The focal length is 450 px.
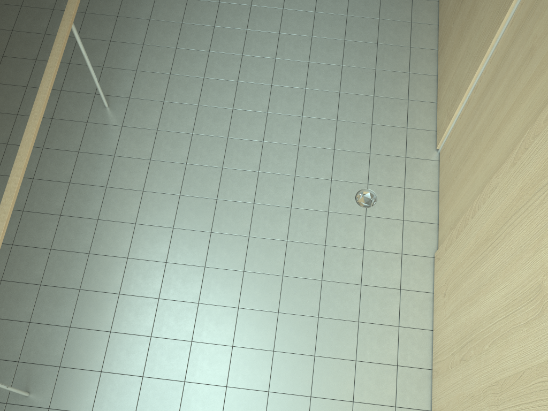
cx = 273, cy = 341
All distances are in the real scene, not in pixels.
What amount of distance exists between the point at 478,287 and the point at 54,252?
3.25 m

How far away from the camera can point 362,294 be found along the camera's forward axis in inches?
146

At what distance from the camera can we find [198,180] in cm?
398

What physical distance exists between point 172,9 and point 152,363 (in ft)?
11.9

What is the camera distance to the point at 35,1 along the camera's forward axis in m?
4.54

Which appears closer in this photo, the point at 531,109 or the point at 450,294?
the point at 531,109

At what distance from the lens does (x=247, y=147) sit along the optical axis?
409 cm

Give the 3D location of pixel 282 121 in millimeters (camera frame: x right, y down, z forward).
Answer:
(81, -2018, 4174)

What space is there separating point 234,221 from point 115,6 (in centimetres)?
271

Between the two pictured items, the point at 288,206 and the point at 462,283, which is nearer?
the point at 462,283

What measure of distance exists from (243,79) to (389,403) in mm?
3290

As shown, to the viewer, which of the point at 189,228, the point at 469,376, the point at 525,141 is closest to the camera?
the point at 525,141

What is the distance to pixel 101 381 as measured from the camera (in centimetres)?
346

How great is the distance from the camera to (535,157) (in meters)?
2.33

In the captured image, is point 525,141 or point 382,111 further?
point 382,111

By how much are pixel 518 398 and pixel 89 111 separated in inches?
167

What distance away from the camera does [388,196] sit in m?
3.97

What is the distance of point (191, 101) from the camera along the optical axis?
422cm

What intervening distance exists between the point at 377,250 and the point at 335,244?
1.17 ft

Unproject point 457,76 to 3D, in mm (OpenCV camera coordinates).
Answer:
(1512, -2189, 3750)

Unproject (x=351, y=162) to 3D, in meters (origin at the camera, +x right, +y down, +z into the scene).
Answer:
(0.70, -1.60, 4.06)

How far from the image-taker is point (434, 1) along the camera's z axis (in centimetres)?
463

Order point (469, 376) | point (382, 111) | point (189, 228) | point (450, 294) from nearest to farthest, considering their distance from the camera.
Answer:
point (469, 376)
point (450, 294)
point (189, 228)
point (382, 111)
